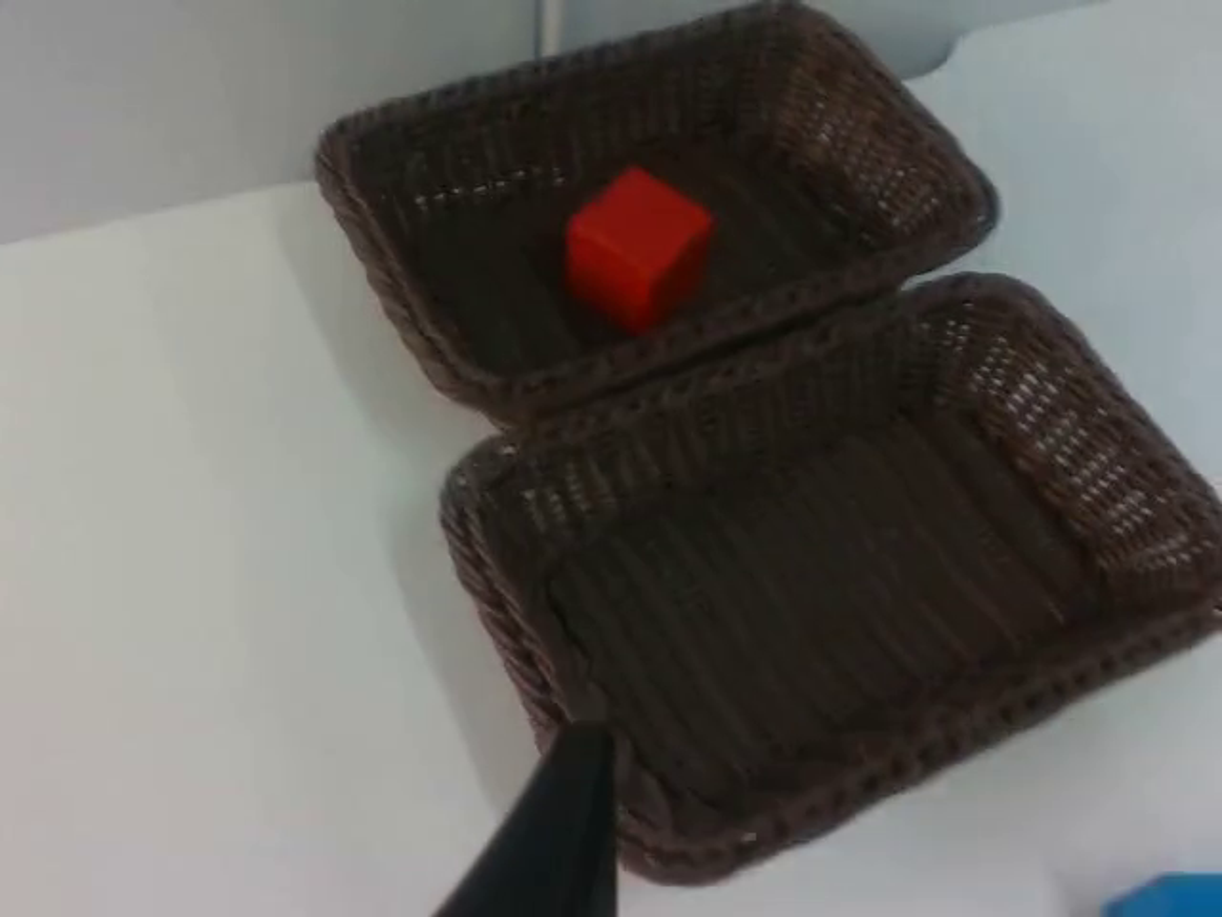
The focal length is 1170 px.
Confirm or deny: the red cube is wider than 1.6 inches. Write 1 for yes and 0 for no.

1

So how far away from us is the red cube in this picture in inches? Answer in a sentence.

The z-distance from the camera to the red cube is 21.1 inches.

